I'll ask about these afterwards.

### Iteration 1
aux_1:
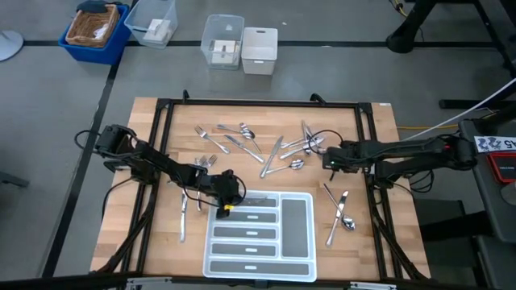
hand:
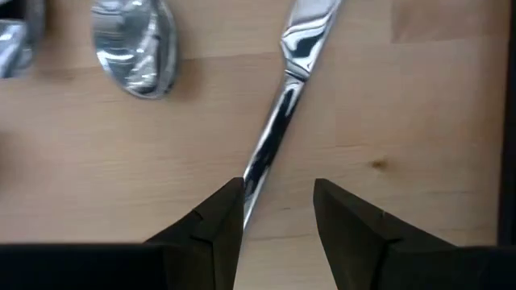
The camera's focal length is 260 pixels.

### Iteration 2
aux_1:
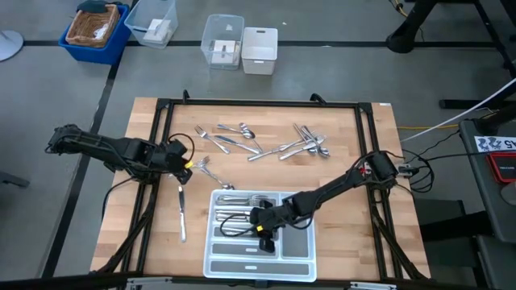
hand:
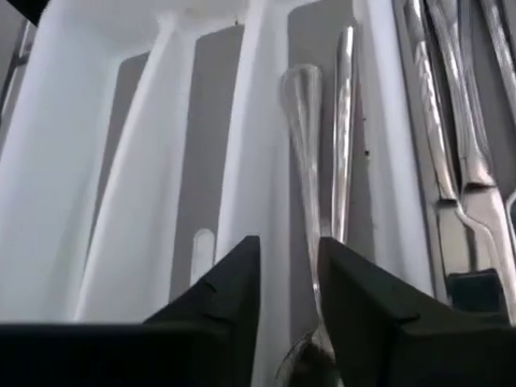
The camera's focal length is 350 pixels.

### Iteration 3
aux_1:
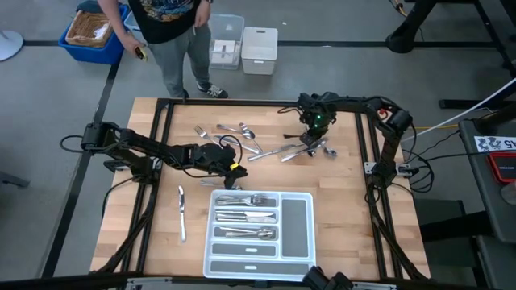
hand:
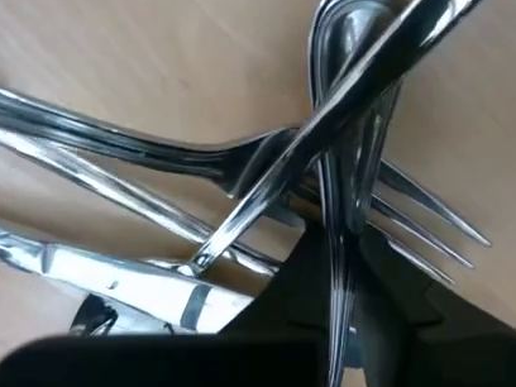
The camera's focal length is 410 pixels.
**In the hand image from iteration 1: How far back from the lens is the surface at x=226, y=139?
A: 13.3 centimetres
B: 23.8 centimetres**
A

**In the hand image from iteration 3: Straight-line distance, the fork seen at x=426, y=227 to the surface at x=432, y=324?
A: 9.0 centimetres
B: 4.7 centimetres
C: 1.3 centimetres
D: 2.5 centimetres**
B

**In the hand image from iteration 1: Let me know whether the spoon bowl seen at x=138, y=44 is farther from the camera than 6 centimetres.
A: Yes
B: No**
A

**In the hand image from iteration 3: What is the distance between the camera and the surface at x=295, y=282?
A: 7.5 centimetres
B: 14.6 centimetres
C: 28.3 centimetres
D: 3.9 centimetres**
A

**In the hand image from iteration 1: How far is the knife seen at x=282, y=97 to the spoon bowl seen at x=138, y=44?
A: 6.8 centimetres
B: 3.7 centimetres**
A

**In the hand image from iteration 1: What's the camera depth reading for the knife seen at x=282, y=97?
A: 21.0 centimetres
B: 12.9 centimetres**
B

